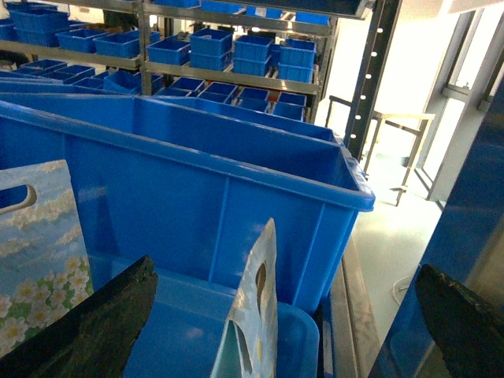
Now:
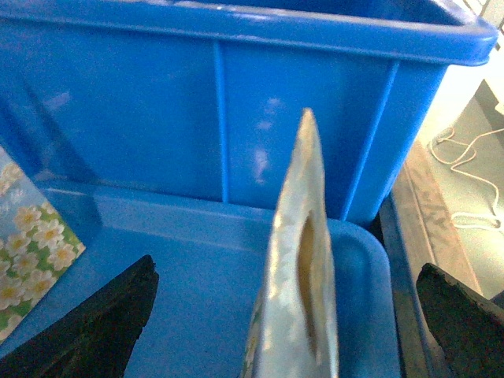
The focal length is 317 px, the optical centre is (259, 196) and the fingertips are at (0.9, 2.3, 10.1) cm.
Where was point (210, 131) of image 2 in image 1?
[211, 231]
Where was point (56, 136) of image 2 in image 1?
[103, 216]
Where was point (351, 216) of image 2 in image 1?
[298, 303]
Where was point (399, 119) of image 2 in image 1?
[328, 237]
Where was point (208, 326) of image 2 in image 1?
[181, 370]
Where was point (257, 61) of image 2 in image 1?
[249, 191]
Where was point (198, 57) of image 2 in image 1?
[214, 183]
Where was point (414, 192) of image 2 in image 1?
[347, 297]
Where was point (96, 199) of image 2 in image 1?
[113, 265]
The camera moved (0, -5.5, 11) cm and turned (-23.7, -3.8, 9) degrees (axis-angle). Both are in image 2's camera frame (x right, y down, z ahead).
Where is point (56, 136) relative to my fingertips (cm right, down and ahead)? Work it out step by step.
Same point in image 1: (103, 216)
Lens distortion: small
With the camera's turn undone = (103, 216) rotated by (23.7, 3.8, -9) degrees = (117, 106)
Shift in x = 117 - 56 = 61 px
Pixels from centre = 117 - 259 = -142 px
Depth = (focal length · move right - pixels from centre · move ahead) / shift = (317 · 0 - (-142) · 11) / 61 = (0 - (-1562)) / 61 = 1562 / 61 = 25.6 cm
Right of the camera ≈ -16.6 cm
Down from the camera ≈ -4.9 cm
From the fingertips = (right, down, depth) - fingertips = (-16.6, -4.9, 25.6) - (0.9, 2.3, 10.1) = (-17.5, -7.2, 15.5) cm
Is that point where the fingertips would close? no
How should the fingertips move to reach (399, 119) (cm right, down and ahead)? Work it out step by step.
Same point in image 1: (328, 237)
Lens distortion: small
With the camera's turn undone = (328, 237) rotated by (23.7, 3.8, -9) degrees = (349, 89)
Shift in x = 349 - 399 = -50 px
Pixels from centre = 349 - 259 = 90 px
Depth = (focal length · move right - pixels from centre · move ahead) / shift = (317 · 0 - 90 · 11) / (-50) = (0 - 990) / (-50) = -990 / (-50) = 19.8 cm
Right of the camera = (x - centre x) · depth / focal length = (399 - 259) · 19.8 / 317 = 8.7 cm
Down from the camera = (y - centre y) · depth / focal length = (119 - 196) · 19.8 / 317 = -4.8 cm
From the fingertips = (right, down, depth) - fingertips = (8.7, -4.8, 19.8) - (0.9, 2.3, 10.1) = (7.8, -7.1, 9.7) cm
Is that point where the fingertips would close? no
